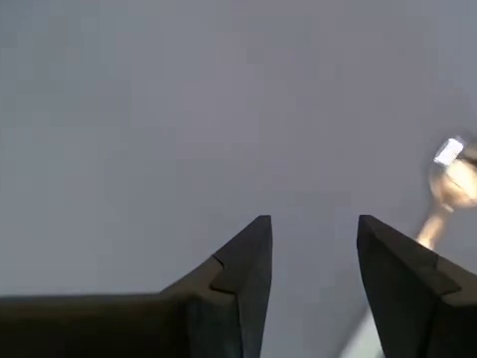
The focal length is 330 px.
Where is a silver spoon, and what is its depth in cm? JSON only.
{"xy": [461, 170], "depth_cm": 17.3}
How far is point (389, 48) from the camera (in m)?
0.18
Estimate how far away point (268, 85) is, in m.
0.18
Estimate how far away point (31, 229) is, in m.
0.18
